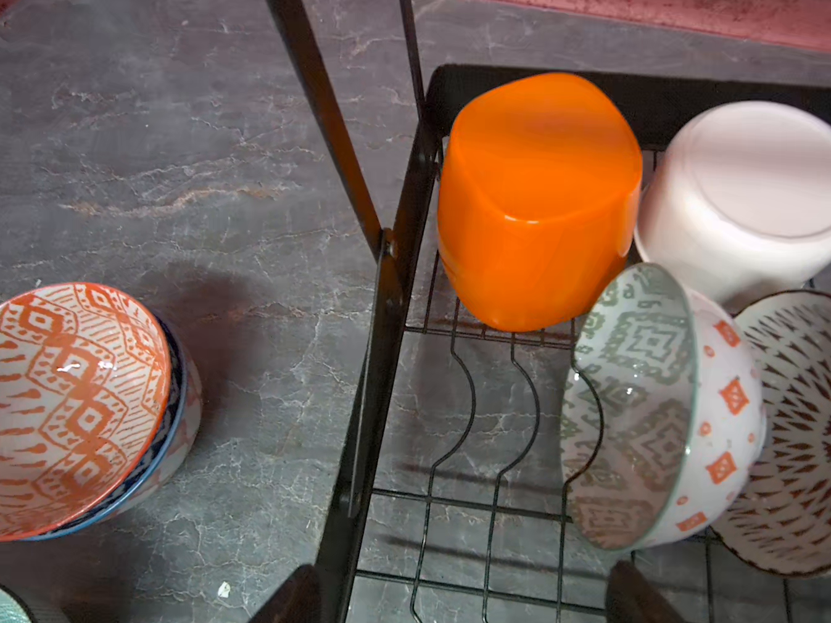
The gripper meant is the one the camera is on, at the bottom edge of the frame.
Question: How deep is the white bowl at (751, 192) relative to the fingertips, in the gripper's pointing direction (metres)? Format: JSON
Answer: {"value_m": 0.160}

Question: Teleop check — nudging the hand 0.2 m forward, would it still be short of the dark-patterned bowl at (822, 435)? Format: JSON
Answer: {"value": false}

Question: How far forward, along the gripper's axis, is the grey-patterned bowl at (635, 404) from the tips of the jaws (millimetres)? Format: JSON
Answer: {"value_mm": 132}

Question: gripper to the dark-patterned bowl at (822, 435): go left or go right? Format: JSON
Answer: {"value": "right"}

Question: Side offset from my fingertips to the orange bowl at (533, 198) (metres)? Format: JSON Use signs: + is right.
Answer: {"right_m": 0.037}

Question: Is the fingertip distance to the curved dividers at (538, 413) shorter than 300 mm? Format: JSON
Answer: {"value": true}

